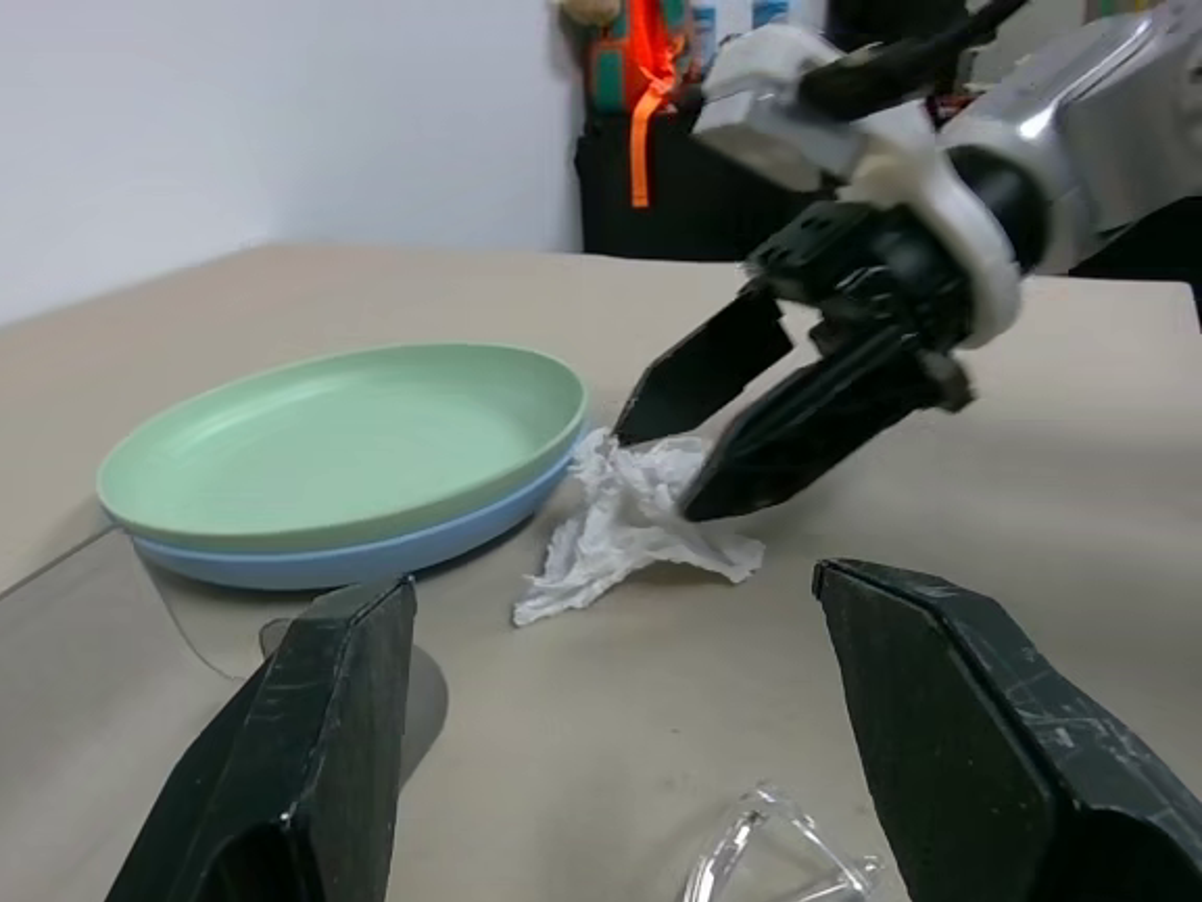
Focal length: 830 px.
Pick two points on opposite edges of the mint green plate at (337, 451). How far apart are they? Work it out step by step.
Actual size ≈ 19.2 cm
Endpoints: (98, 491), (584, 410)
Size in pixels = √((584 − 98)² + (491 − 410)²) = 493 px
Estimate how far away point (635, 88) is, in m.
1.165
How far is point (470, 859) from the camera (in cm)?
18.4
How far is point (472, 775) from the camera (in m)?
0.205
